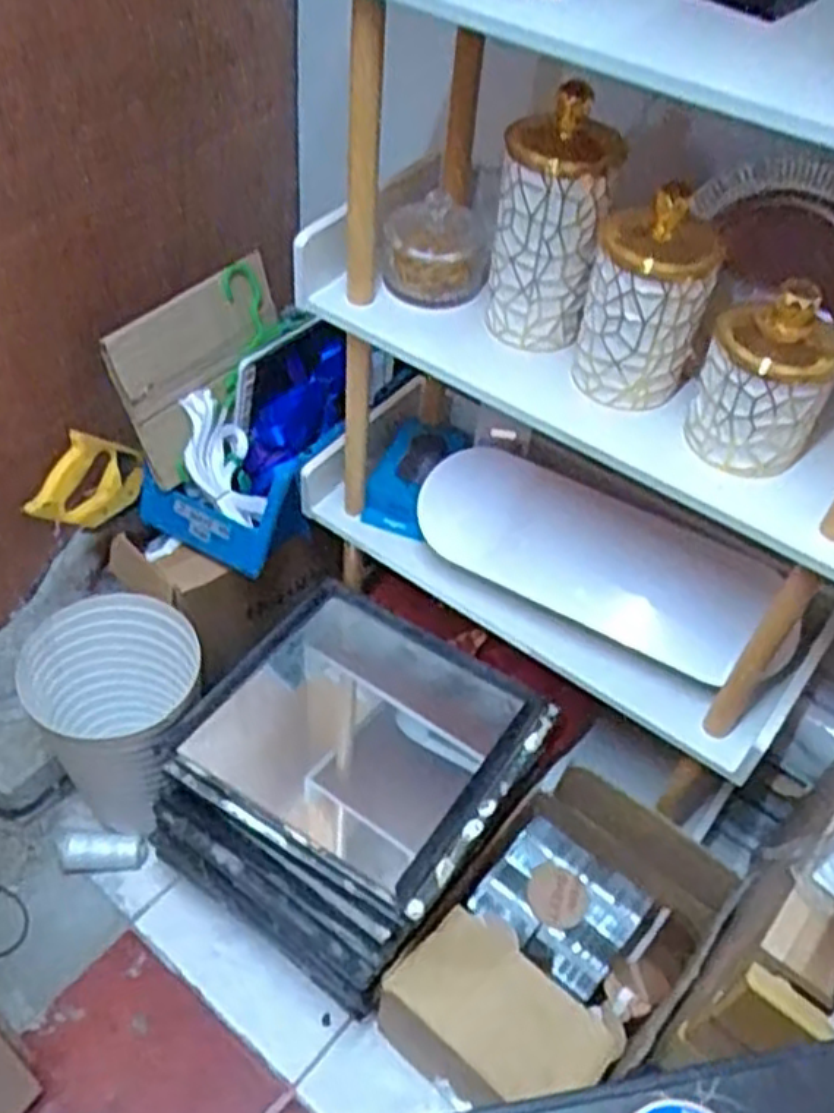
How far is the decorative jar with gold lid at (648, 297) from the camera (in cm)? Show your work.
Edges: (674, 182), (626, 412)
True span ≈ 20.3 cm
Apparent span = √((674 - 626)² + (412 - 182)²) = 235 px
Focal length ≈ 960 px
Depth = focal length × true span / apparent span = 960 × 20.3 / 235 = 82.9 cm
